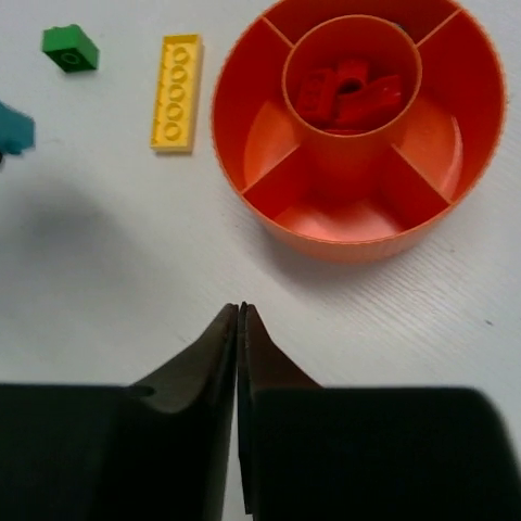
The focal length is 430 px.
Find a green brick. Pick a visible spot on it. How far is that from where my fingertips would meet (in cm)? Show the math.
Where the fingertips would meet: pixel (239, 314), depth ≈ 14.9 cm
Green brick: pixel (67, 46), depth ≈ 33.5 cm
Forward = object depth − fingertip depth = 33.5 − 14.9 = 18.6 cm
Right of the fingertips ≈ -14.5 cm
Down from the fingertips ≈ -19.2 cm
Total distance = √(forward² + right² + down²) = √(18.6² + (-14.5)² + (-19.2)²) = 30.4 cm
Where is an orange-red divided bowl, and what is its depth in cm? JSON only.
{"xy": [350, 194], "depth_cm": 26.7}
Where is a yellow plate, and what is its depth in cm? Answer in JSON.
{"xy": [181, 51], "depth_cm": 34.1}
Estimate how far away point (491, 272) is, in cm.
27.8
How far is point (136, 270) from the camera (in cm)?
32.8
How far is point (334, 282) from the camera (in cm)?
29.7
